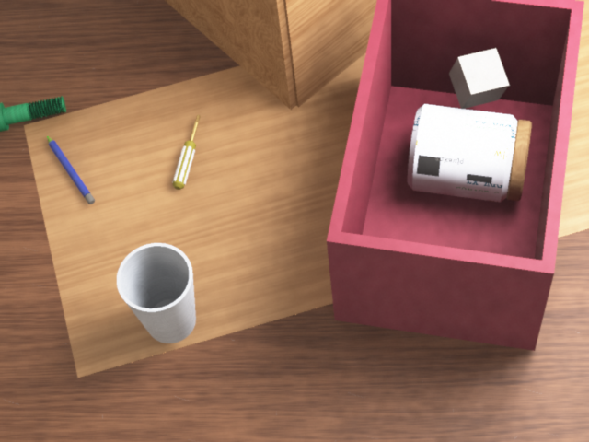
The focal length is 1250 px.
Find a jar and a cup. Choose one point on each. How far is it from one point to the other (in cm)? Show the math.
Jar: at (468, 153), depth: about 123.9 cm
Cup: at (159, 287), depth: about 125.6 cm
Offset in the image plane: about 33.7 cm
Depth offset = 125.6 - 123.9 = 1.7 cm
Straight-line distance = sqrt(offset in the image plane^2 + depth offset^2) = sqrt(33.7^2 + 1.7^2) = 33.7 cm
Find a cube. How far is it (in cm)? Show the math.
Pixel: (479, 78)
Opposite edges: (454, 86), (504, 70)
Size in pixels = sqrt((504 - 454)^2 + (86 - 70)^2) = 52 px
Real size: about 5.3 cm
Distance from the camera = focal length * real size / size in pixels = 1250 * 5.3 / 52 = 127.4 cm
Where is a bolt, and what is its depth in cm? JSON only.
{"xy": [30, 111], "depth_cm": 137.9}
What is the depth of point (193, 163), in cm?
135.8
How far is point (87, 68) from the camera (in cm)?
143.0
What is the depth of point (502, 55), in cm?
129.7
